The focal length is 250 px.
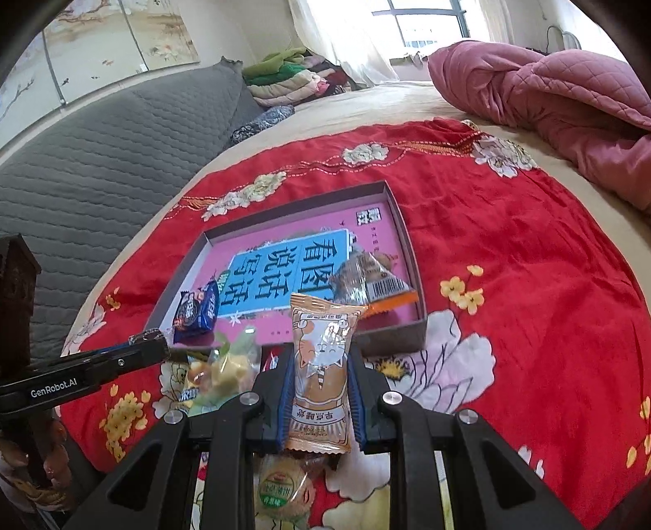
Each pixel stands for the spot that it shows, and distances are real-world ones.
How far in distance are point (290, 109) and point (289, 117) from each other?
0.404ft

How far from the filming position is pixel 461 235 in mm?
238

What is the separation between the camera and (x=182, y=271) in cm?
32.8

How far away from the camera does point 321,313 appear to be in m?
0.116

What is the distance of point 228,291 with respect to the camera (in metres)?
0.292

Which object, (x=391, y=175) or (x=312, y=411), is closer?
(x=312, y=411)

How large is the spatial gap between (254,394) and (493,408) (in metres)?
0.141

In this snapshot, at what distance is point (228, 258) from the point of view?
0.349 metres

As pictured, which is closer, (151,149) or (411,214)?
(411,214)

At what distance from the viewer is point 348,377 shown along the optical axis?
9.6 cm

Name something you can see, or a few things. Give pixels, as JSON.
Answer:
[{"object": "rumpled pink quilt", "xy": [551, 83]}, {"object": "bed", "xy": [366, 99]}]

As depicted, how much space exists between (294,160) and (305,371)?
54.4cm

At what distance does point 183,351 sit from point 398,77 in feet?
8.861

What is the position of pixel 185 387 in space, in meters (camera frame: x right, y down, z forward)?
(-0.123, 0.105, 0.177)

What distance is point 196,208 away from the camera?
0.557m

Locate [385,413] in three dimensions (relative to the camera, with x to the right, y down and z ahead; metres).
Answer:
(0.020, 0.047, 0.069)

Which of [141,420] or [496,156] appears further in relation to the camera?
[496,156]

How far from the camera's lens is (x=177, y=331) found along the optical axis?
9.47 inches
